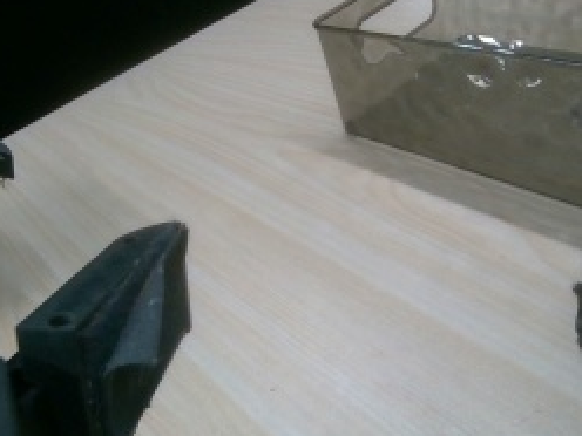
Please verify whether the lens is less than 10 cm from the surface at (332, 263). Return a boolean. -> false
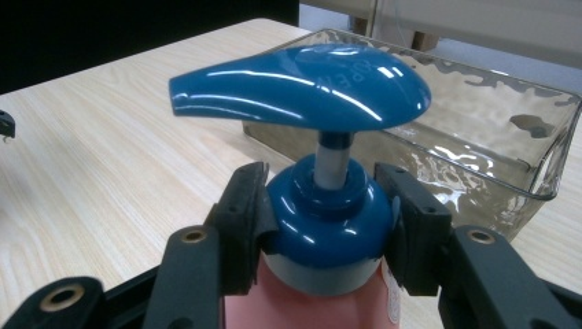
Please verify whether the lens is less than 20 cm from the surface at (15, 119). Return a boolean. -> false
